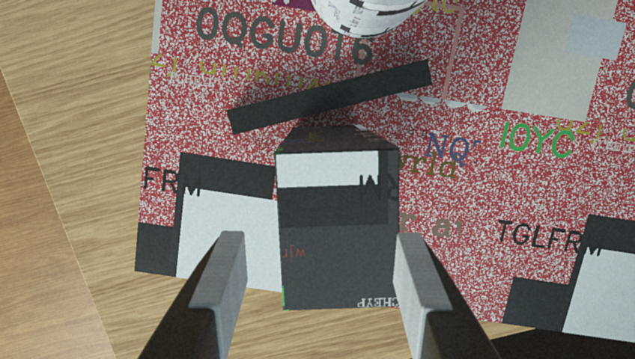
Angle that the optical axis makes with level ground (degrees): 79
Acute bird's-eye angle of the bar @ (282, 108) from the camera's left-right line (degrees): 14
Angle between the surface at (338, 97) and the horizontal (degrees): 0
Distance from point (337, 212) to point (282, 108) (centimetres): 13.4
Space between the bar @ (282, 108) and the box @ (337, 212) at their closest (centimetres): 0.5
